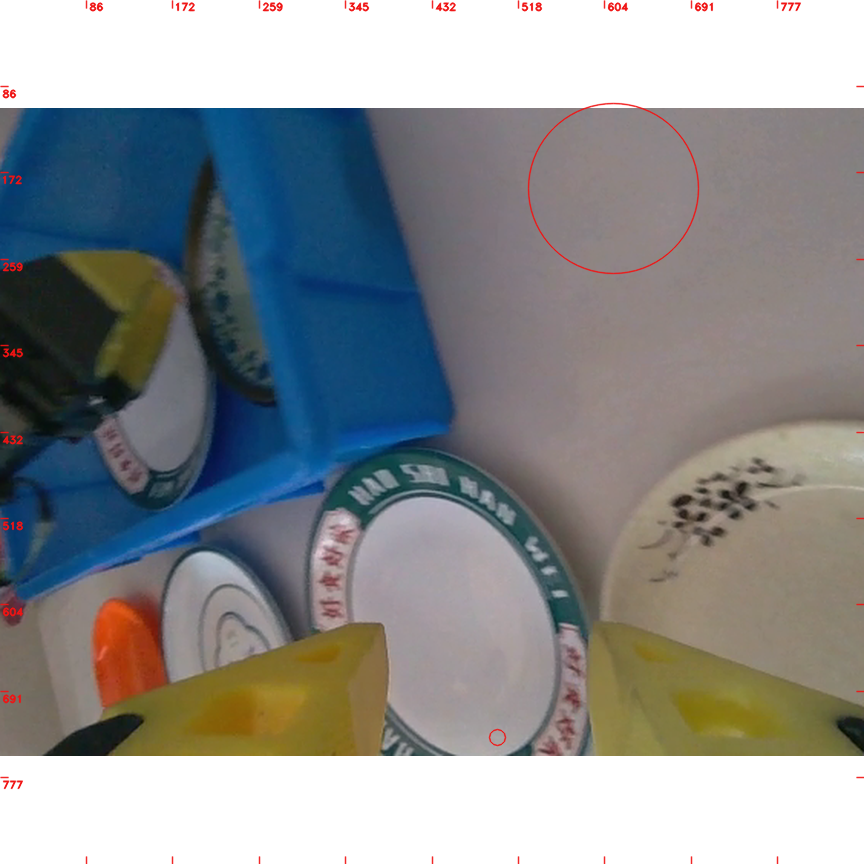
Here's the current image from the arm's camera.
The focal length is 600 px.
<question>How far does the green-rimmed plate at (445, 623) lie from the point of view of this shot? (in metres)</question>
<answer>0.300</answer>
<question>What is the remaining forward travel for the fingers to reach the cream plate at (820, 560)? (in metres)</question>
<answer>0.091</answer>
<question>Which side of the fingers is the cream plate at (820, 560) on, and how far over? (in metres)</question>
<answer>right by 0.110</answer>
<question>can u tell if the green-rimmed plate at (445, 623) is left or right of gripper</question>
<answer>left</answer>
